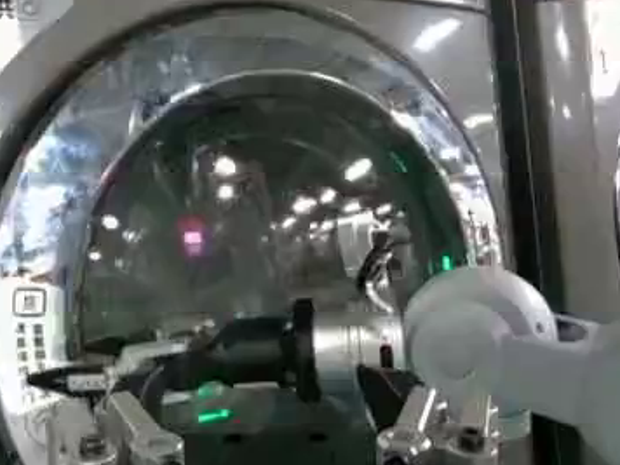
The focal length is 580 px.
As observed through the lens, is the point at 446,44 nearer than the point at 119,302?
No

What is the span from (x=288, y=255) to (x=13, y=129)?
0.903ft

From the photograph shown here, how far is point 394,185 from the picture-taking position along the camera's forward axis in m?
0.617

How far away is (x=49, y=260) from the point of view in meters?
0.449

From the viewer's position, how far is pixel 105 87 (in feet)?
1.551

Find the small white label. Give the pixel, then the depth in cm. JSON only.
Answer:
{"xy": [26, 326], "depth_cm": 43.8}

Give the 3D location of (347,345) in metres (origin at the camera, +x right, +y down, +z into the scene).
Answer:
(0.023, 0.072, 0.371)

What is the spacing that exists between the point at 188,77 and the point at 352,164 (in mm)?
190

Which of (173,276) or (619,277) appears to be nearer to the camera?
(173,276)

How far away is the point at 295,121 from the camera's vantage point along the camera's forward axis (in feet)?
1.915

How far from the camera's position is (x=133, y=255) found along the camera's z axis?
50.1 cm

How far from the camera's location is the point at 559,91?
76.6cm

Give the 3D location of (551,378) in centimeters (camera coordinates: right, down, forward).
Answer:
(13.6, 8.4, 34.5)

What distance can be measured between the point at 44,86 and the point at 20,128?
0.040 metres

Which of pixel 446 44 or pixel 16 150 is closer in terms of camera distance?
pixel 16 150

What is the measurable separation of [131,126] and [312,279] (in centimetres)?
22.9

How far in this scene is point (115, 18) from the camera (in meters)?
0.478

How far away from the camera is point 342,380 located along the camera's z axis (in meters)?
0.372
